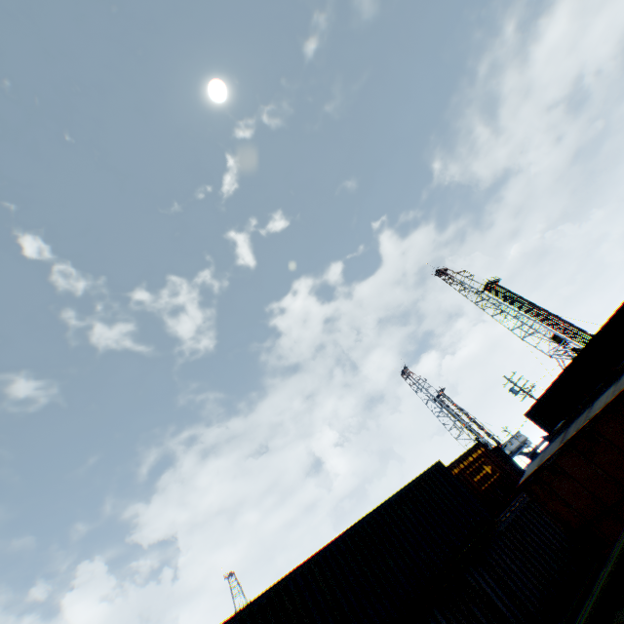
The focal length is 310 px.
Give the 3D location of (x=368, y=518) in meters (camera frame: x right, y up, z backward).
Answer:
(2.12, -7.81, -11.82)

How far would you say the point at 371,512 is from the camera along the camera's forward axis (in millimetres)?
12016

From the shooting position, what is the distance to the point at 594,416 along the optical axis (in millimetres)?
8562

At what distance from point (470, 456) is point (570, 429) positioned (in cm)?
951

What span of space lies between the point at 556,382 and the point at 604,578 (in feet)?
86.8

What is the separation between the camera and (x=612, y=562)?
2.55 m

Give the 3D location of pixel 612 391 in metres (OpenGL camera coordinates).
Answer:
(8.19, -2.16, -8.49)

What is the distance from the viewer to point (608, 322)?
20.1 metres

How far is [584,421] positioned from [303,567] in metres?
9.72

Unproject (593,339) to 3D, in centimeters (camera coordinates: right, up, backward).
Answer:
(1889, -187, -2095)

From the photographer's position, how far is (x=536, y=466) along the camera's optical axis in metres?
10.2

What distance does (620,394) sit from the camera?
8.00 meters

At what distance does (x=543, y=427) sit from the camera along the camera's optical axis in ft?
80.8

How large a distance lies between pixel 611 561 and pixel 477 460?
701 inches

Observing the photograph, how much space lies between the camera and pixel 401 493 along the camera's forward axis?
12.8 metres

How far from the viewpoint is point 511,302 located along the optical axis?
54.1m
